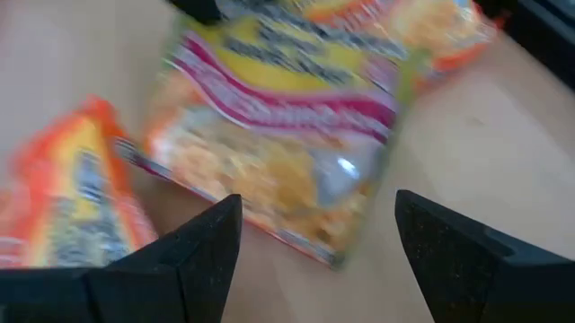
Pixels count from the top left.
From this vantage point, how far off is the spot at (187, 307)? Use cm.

approx. 6.5cm

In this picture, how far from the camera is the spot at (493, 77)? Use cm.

approx. 17.6cm

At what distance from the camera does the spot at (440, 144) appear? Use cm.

approx. 16.3cm

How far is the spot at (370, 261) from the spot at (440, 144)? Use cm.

approx. 7.6cm

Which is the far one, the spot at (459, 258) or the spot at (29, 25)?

the spot at (29, 25)

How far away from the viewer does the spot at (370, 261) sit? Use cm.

approx. 14.3cm

